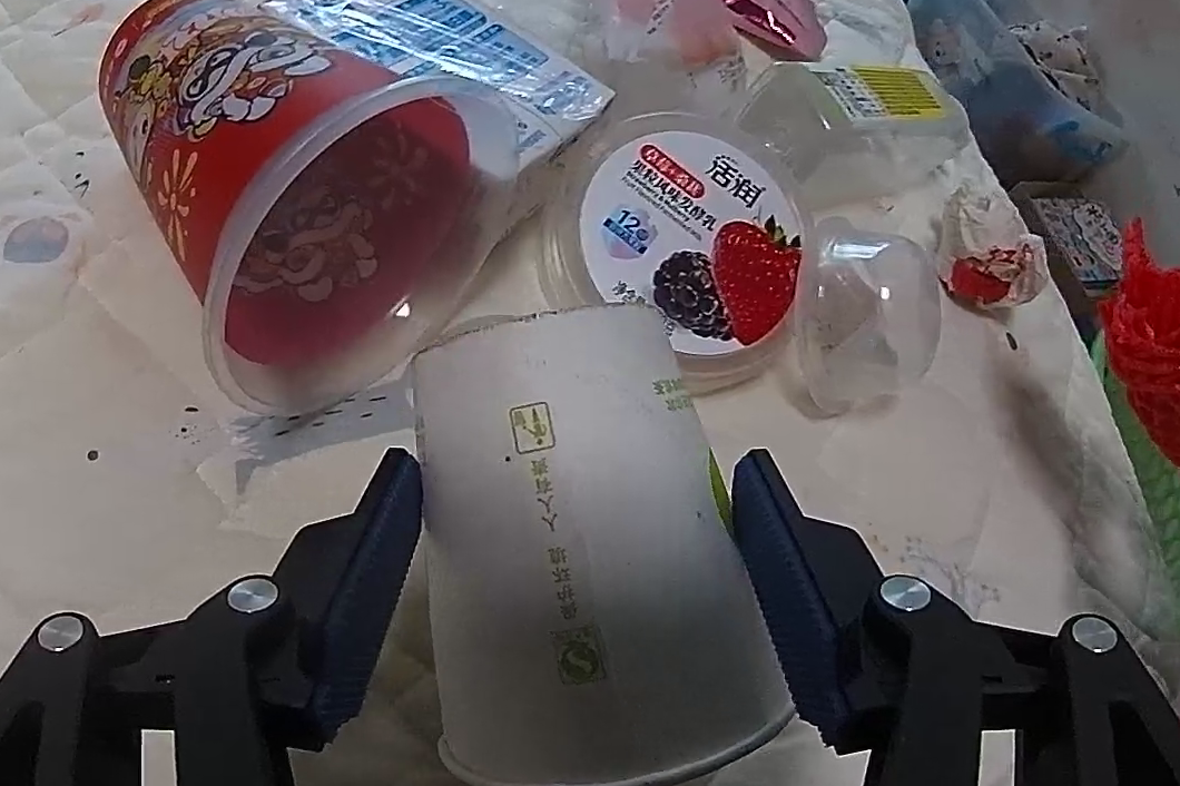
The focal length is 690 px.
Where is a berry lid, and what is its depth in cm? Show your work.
Pixel: (676, 214)
Edges: (573, 166), (793, 307)
Size in pixels = √((793 − 573)² + (307 − 166)²) = 261 px
Actual size ≈ 8.3 cm
Depth = focal length × actual size ÷ size in pixels = 690 × 8.3 ÷ 261 = 21.9 cm
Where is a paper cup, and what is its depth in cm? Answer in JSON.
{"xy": [602, 651], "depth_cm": 9.6}
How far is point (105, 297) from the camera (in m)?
0.168
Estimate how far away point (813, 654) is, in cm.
7.3
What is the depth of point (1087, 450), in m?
0.277
